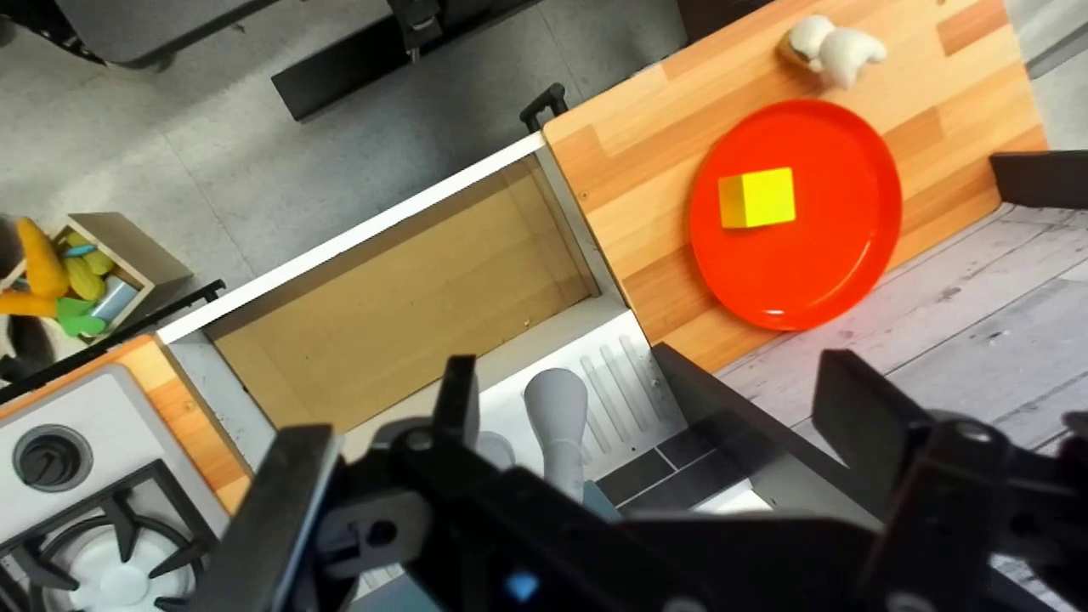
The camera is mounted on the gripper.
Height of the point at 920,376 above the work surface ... 5 inches
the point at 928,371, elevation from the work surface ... 5 inches
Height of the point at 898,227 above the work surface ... 1 inch
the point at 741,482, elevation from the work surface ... 4 inches
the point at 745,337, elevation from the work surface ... 0 inches
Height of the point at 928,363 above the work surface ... 5 inches
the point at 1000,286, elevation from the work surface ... 4 inches
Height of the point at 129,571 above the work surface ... 1 inch
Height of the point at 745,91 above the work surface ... 0 inches
